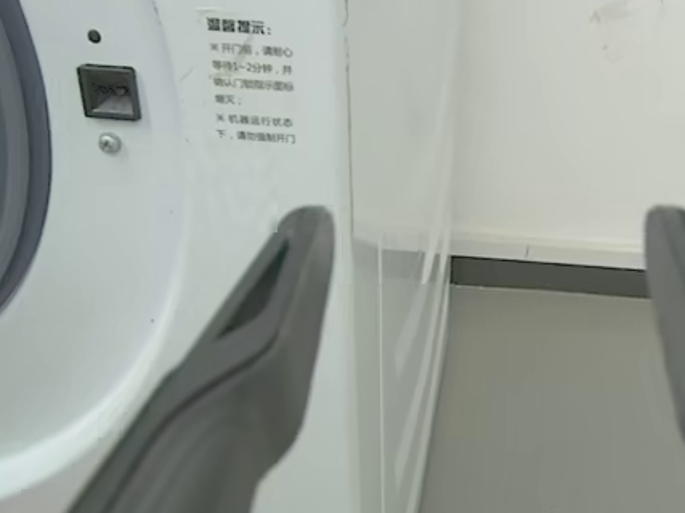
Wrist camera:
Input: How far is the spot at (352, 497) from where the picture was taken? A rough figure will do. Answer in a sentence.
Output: Along the camera's viewing axis, the spot at (352, 497) is 0.40 m out.
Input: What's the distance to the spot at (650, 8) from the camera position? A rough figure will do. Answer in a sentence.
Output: The spot at (650, 8) lies at roughly 0.81 m from the camera.
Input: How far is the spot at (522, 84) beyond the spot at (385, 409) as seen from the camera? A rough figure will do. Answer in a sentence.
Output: From the camera, the spot at (522, 84) is more distant than the spot at (385, 409) by 0.44 m.
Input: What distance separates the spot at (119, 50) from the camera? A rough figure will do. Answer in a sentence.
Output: The range from the camera to the spot at (119, 50) is 0.32 m.
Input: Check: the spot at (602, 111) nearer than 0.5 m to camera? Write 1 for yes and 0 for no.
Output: 0
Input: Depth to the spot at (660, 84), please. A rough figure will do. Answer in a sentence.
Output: The photo places the spot at (660, 84) at a depth of 0.85 m.
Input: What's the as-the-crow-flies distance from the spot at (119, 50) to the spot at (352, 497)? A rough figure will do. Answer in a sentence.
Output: The 3D distance between the spot at (119, 50) and the spot at (352, 497) comes to 0.23 m.
